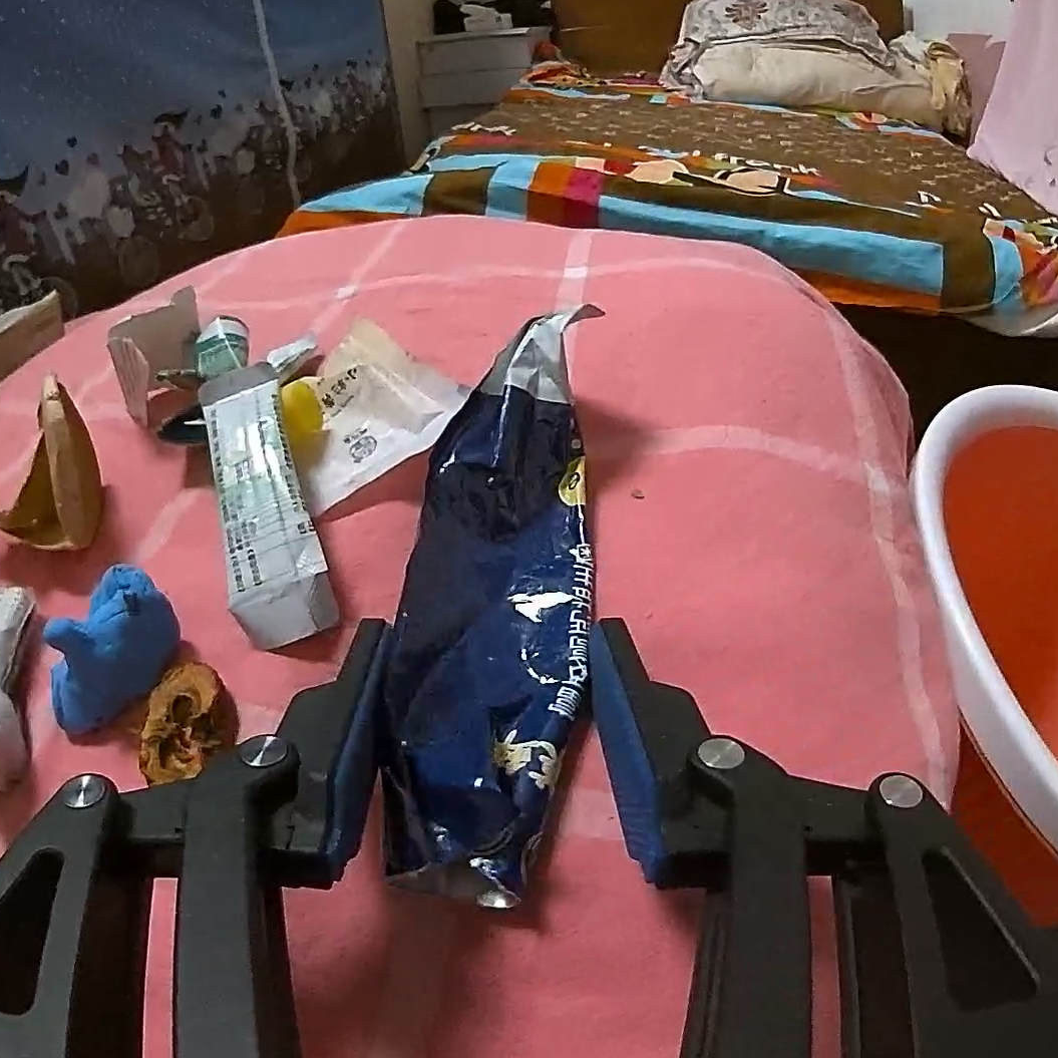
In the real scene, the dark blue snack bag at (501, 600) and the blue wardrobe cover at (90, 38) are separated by 1.04 m, point to point.
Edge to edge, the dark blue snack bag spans 0.04 m.
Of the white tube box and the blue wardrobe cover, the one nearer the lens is the white tube box.
